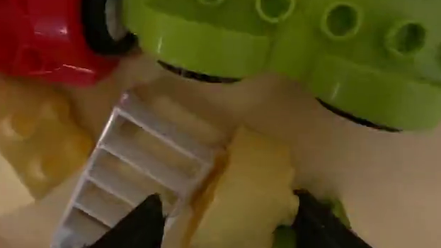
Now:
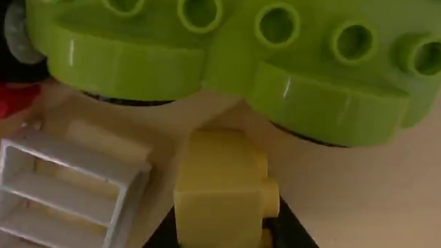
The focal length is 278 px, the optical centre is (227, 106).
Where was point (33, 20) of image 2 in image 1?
[129, 4]
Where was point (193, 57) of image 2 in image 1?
[266, 43]
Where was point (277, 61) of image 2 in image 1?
[337, 51]
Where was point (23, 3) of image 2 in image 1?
out of view
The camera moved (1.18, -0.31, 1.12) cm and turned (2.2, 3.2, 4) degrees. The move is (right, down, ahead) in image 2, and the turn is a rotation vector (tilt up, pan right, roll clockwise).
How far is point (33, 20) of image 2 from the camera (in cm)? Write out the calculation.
Same point in image 1: (129, 4)
Lens distortion: small
Corrected for the turn = (129, 4) rotated by (-2.2, -3.2, -4) degrees = (106, 21)
Shift in x = 106 − 33 = 73 px
Pixels from centre = 106 − 227 = -121 px
Depth = (focal length × move right − pixels from centre × move ahead) / shift = (278 × 1.18 − (-121) × 1.12) / 73 = (328.04 − (-135.52)) / 73 = 463.56 / 73 = 6.4 cm
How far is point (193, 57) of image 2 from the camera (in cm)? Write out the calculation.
Same point in image 1: (266, 43)
Lens distortion: small
Corrected for the turn = (266, 43) rotated by (-2.2, -3.2, -4) degrees = (246, 52)
Shift in x = 246 − 193 = 53 px
Pixels from centre = 246 − 227 = 19 px
Depth = (focal length × move right − pixels from centre × move ahead) / shift = (278 × 1.18 − 19 × 1.12) / 53 = (328.04 − 21.28) / 53 = 306.76 / 53 = 5.8 cm
